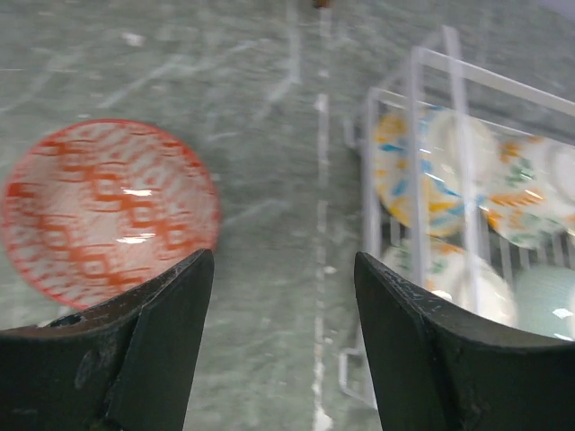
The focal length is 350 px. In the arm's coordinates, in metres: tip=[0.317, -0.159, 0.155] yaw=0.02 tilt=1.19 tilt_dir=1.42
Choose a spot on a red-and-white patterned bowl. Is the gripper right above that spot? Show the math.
Red-and-white patterned bowl: at (110, 201)
Spot straight below the gripper: (220, 288)
Offset right in the image ≈ -0.085 m
Offset up in the image ≈ 0.056 m
Image right, in the arm's axes = (cos(yaw), sin(yaw)) = (cos(0.02), sin(0.02)) = (1.000, 0.020)
Image up, in the arm's axes = (-sin(yaw), cos(yaw)) = (-0.020, 1.000)
Move = offset right * image right + offset up * image up = -0.085 * (1.000, 0.020) + 0.056 * (-0.020, 1.000) = (-0.086, 0.054) m
Goal = tip + move = (0.317, -0.159) + (-0.086, 0.054) = (0.231, -0.105) m
Length of the move = sqrt((-0.086)^2 + 0.054^2) = 0.102 m
Lined up (within 0.02 m)? 0.102 >= 0.02, so no
